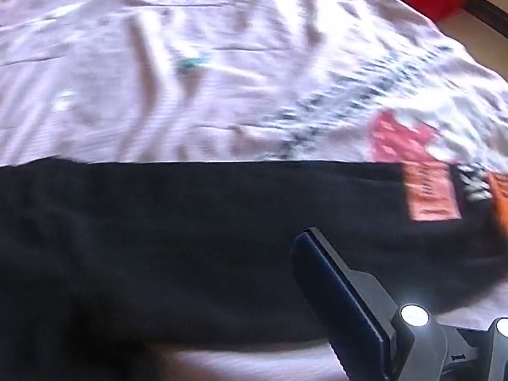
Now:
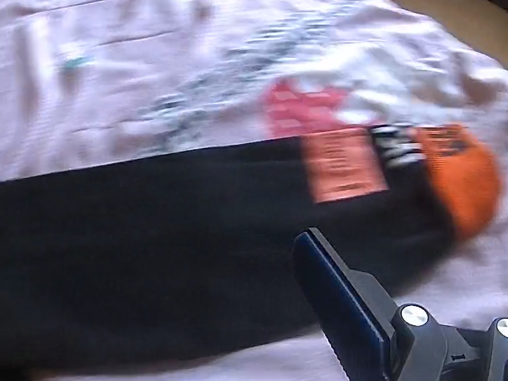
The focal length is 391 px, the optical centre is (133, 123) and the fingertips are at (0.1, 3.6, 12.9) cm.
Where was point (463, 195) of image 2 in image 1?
out of view
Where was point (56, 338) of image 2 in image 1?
[176, 316]
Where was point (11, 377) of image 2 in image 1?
[130, 350]
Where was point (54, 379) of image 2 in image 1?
[179, 353]
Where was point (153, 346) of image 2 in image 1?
[276, 327]
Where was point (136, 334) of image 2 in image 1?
[260, 316]
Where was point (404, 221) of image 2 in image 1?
[475, 246]
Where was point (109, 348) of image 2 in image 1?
[230, 327]
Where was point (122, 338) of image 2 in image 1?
[247, 318]
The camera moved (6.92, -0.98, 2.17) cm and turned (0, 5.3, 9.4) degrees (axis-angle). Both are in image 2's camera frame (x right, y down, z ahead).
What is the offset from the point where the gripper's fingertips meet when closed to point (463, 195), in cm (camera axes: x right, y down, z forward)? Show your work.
Match in image 1: out of view, so can't triangulate
Estimated depth ≈ 16.2 cm
Right of the camera ≈ 19.0 cm
Down from the camera ≈ 4.1 cm
Offset = (right, down, depth) - fingertips = (19.0, 4.1, 16.2) - (0.1, 3.6, 12.9) = (18.9, 0.5, 3.3) cm
Between the fingers? no
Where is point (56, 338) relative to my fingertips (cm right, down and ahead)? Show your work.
Match in image 1: (176, 316)
Lens distortion: too large to triangulate
Estimated depth ≈ 17.6 cm
Right of the camera ≈ -4.0 cm
Down from the camera ≈ 11.1 cm
Offset = (right, down, depth) - fingertips = (-4.0, 11.1, 17.6) - (0.1, 3.6, 12.9) = (-4.1, 7.5, 4.7) cm
Between the fingers? no
